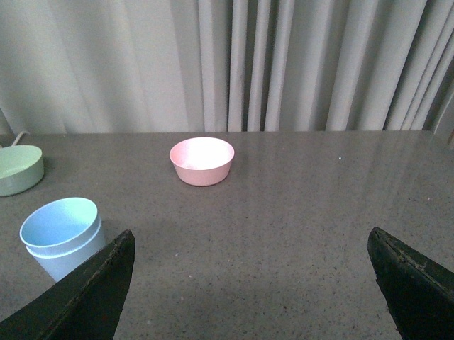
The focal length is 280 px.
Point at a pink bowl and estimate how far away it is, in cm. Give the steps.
Position in the image: (202, 160)
Opposite edges: (172, 161), (231, 161)
Apparent size = 231 - 172 = 59 px
Real size ≈ 11.3 cm
Depth = focal length · real size / apparent size = 280 · 11.3 / 59 = 53.6 cm
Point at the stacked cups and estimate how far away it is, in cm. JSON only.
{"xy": [60, 234], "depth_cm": 34.3}
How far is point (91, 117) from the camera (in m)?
0.687
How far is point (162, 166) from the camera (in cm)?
57.3
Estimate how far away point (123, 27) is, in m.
0.574
